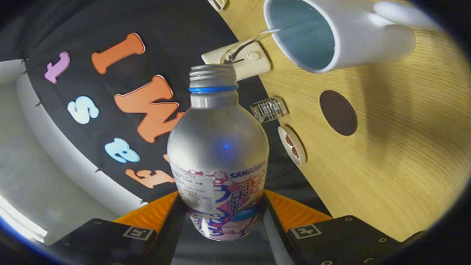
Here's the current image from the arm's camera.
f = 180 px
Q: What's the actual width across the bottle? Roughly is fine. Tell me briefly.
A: It's about 62 mm across.
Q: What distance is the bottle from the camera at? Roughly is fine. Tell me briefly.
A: Approximately 94 mm.
